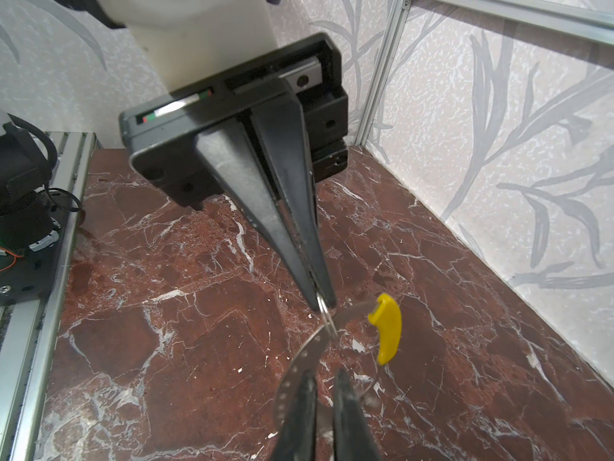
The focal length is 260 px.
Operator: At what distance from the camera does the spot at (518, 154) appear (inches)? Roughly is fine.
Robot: around 19 in
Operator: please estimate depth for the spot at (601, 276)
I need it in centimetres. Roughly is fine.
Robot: around 41 cm
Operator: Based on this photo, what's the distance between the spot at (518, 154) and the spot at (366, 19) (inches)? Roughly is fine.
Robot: around 19 in
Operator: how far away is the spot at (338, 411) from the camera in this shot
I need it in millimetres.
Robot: around 72 mm
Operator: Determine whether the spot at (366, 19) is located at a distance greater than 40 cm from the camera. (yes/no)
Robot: yes
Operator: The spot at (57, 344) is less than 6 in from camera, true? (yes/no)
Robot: no
